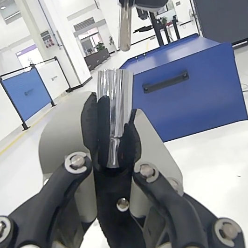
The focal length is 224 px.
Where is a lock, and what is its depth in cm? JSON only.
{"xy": [113, 97], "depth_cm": 11.4}
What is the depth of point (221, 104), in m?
0.67
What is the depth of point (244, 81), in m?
2.51
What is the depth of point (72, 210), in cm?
8.0
